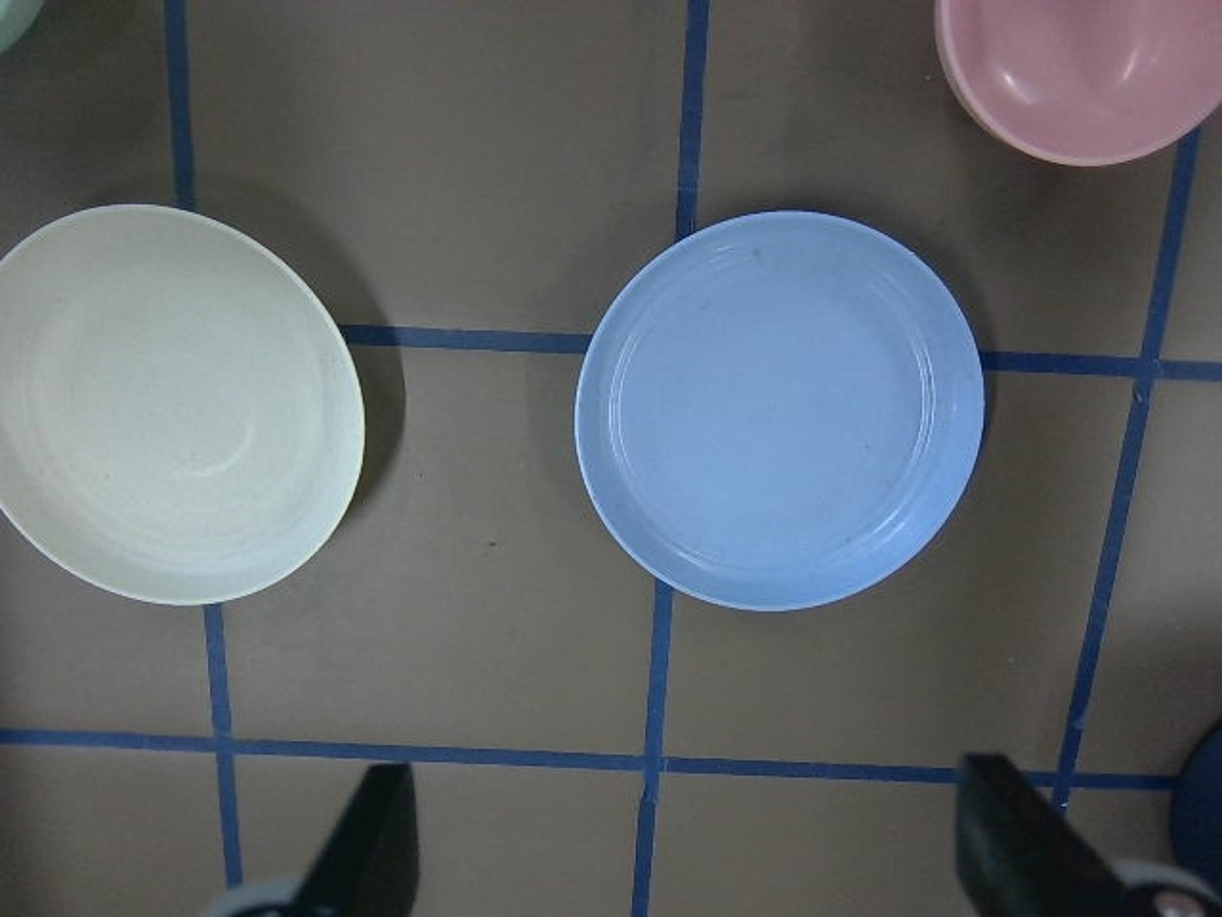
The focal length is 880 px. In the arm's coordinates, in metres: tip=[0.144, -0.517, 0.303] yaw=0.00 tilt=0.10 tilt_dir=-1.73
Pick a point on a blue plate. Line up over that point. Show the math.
Blue plate: pixel (781, 409)
Spot straight below the gripper: (649, 457)
Error right in the image ≈ 0.068 m
Error up in the image ≈ 0.023 m
Image right, in the arm's axes = (cos(yaw), sin(yaw)) = (cos(0.00), sin(0.00)) = (1.000, 0.000)
Image up, in the arm's axes = (-sin(yaw), cos(yaw)) = (0.000, 1.000)
Move = error right · image right + error up · image up = 0.068 · (1.000, 0.000) + 0.023 · (0.000, 1.000) = (0.068, 0.023) m
New position = tip + move = (0.144, -0.517) + (0.068, 0.023) = (0.212, -0.494) m
Distance to move = √(0.068² + 0.023²) = 0.072 m
Lined up already (within 0.02 m)? 0.072 ≥ 0.02, so no
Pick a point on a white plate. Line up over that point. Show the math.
White plate: pixel (163, 402)
Spot straight below the gripper: (649, 457)
Error right in the image ≈ -0.250 m
Error up in the image ≈ 0.031 m
Image right, in the arm's axes = (cos(yaw), sin(yaw)) = (cos(0.00), sin(0.00)) = (1.000, 0.000)
Image up, in the arm's axes = (-sin(yaw), cos(yaw)) = (0.000, 1.000)
Move = error right · image right + error up · image up = -0.250 · (1.000, 0.000) + 0.031 · (0.000, 1.000) = (-0.250, 0.031) m
New position = tip + move = (0.144, -0.517) + (-0.250, 0.031) = (-0.106, -0.486) m
Distance to move = √((-0.250)² + 0.031²) = 0.252 m
Lined up already (within 0.02 m)? 0.252 ≥ 0.02, so no
